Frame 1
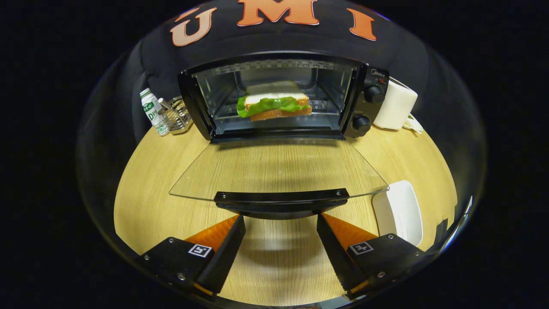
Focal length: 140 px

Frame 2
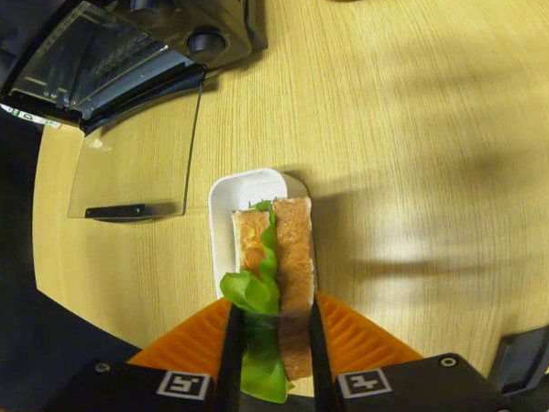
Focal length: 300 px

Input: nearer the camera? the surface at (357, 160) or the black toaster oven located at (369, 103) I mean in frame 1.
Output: The black toaster oven located at (369, 103)
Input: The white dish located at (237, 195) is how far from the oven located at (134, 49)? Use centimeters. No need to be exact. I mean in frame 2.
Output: 28cm
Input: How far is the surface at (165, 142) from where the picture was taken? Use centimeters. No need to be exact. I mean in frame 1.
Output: 31cm
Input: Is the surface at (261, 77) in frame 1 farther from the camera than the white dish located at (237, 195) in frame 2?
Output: Yes
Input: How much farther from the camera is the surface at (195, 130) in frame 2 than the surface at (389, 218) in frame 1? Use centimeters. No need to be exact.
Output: 18cm
